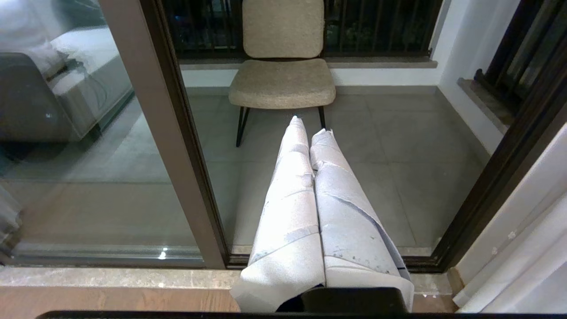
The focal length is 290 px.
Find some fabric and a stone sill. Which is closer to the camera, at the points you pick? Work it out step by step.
Fabric: pixel (282, 23), depth ≈ 180.3 cm
Stone sill: pixel (381, 62), depth ≈ 207.2 cm
Comparison: 180.3 < 207.2
Closer to the camera: fabric
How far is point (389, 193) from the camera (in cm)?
154.8
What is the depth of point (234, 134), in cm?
192.0
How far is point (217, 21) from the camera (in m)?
2.065
